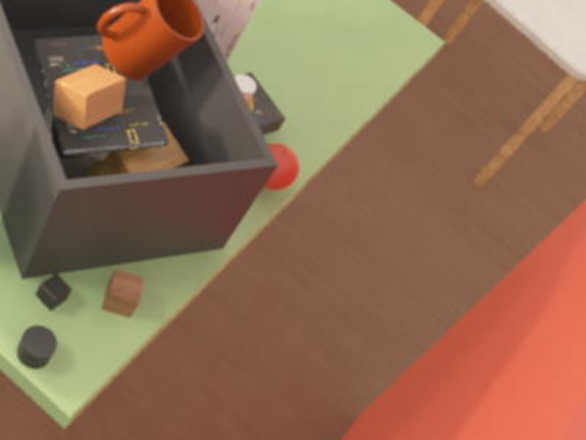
I need to know which of the block @ (x=123, y=293) and point (x=316, y=336) is farther from the camera.
=> point (x=316, y=336)
does the cylinder @ (x=36, y=346) sit further than 2 m away from the lens
Answer yes or no.
=> no
depth from camera for point (x=248, y=251)
=> about 2.52 m
Need depth of point (x=184, y=216) from the camera.
=> about 1.22 m
From the block @ (x=123, y=293), how far is point (x=551, y=102)?
=> about 1.78 m
